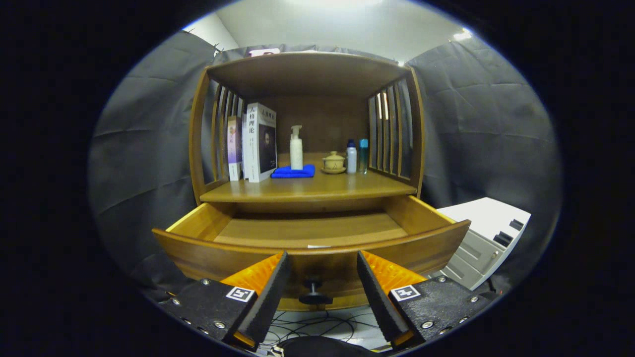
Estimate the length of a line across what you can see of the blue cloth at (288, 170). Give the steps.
Real size ~ 13.2 cm
Opposite edges: (273, 171), (314, 170)
Size in the image = sqrt((314 - 273)**2 + (171 - 170)**2) = 41 px
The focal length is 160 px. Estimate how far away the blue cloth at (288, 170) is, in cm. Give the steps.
Distance from the camera = focal length * real size / size in the image = 160 * 13.2 / 41 = 51.5 cm
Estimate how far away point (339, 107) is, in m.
0.610
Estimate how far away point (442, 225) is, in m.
0.234
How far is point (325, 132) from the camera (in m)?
0.633
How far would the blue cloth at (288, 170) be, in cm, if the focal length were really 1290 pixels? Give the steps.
Distance from the camera = focal length * real size / size in the image = 1290 * 13.2 / 41 = 415.3 cm
